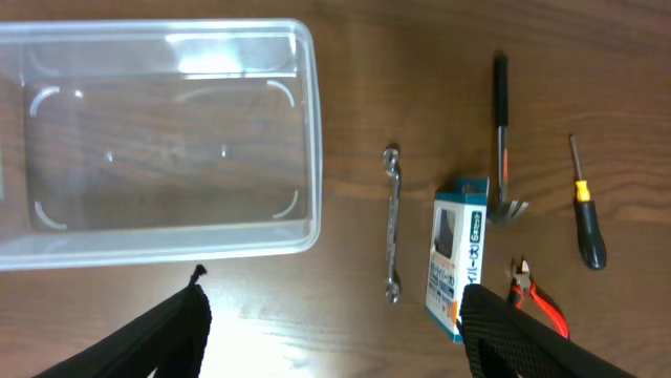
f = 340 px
Q1. If the robot shifts sideways to the camera's left, does it go toward or away from the blue-and-white box at (459,205)?
A1. away from

Q2. Between the blue-and-white box at (459,205) and the image centre, which has the larger pixel x-coordinate, the centre or the object?
A2. the object

